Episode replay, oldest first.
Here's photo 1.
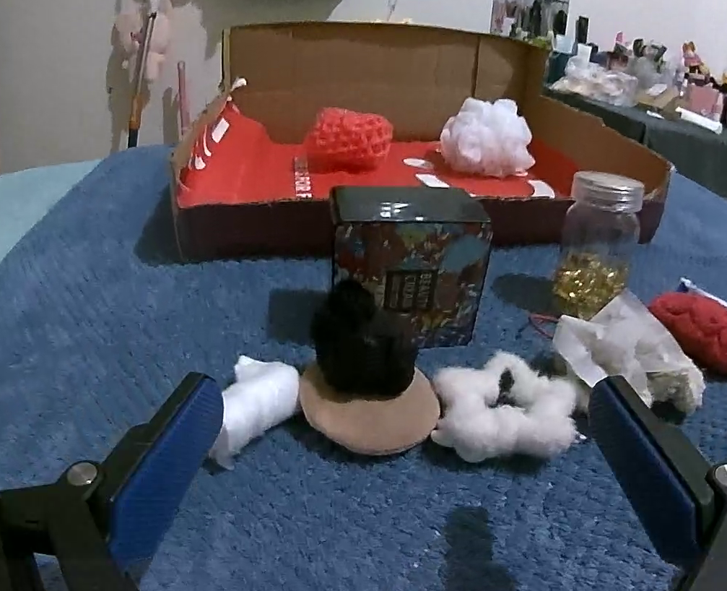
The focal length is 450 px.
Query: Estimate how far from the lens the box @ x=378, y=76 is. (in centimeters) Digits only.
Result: 45.1
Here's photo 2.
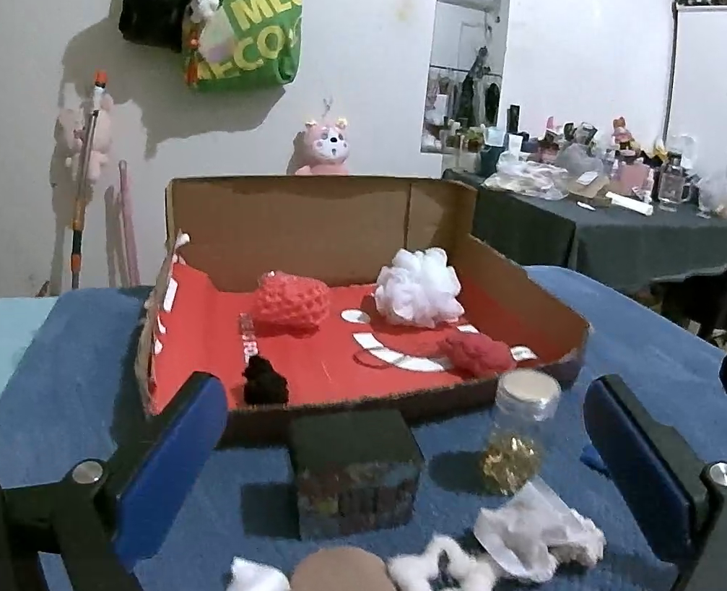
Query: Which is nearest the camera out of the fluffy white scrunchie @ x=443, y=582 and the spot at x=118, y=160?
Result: fluffy white scrunchie @ x=443, y=582
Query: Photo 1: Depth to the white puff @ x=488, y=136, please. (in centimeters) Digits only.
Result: 38.8
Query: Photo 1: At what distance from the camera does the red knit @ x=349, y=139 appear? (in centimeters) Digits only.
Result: 37.7
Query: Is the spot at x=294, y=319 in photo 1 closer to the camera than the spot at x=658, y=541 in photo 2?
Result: No
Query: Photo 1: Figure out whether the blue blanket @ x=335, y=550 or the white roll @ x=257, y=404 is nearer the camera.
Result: blue blanket
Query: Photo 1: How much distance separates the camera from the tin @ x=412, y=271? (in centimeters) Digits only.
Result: 18.7
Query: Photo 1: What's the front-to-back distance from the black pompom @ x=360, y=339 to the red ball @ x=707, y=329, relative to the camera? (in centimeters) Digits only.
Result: 3.3
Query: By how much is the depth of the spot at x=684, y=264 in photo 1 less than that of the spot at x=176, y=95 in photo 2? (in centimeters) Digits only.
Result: 85.7
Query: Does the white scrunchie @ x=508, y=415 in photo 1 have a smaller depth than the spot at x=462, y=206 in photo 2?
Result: Yes
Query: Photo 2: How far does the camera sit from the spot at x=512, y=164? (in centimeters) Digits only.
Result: 119.1
